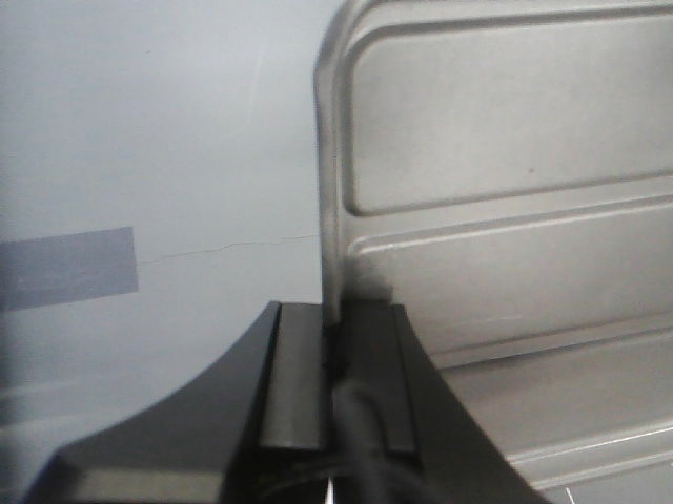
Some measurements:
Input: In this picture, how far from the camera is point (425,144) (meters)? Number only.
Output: 0.119
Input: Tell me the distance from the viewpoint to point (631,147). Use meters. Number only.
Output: 0.138
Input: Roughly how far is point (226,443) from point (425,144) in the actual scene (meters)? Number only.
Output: 0.080
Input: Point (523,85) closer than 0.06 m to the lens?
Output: No.
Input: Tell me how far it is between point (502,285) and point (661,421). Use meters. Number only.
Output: 0.064
